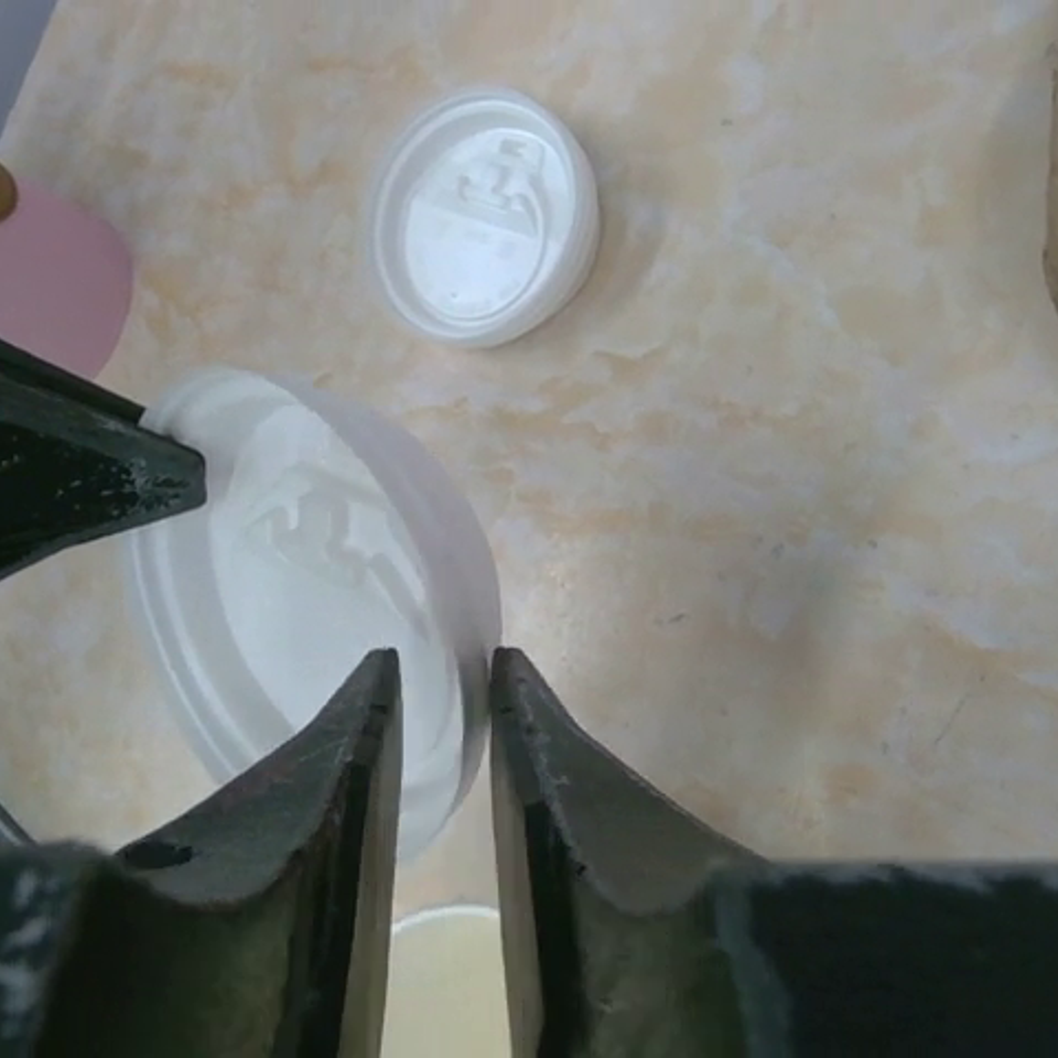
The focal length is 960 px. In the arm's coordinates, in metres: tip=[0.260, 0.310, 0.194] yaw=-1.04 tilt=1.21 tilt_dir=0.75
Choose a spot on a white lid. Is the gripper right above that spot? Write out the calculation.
White lid: at (481, 208)
Spot straight below the gripper: (447, 667)
Offset right in the image ≈ -0.075 m (measured in the arm's xy plane; from this camera angle, the point appears right of the landing spot)
Offset up in the image ≈ 0.196 m
Image right, in the arm's axes = (cos(yaw), sin(yaw)) = (cos(-1.04), sin(-1.04)) = (0.506, -0.862)
Image up, in the arm's axes = (-sin(yaw), cos(yaw)) = (0.862, 0.506)
Move = offset right × image right + offset up × image up = -0.075 × (0.506, -0.862) + 0.196 × (0.862, 0.506) = (0.131, 0.164) m
New position = tip + move = (0.260, 0.310) + (0.131, 0.164) = (0.391, 0.474) m
Distance to move = √(0.131² + 0.164²) = 0.210 m
Lined up (within 0.02 m)? 0.210 ≥ 0.02, so no
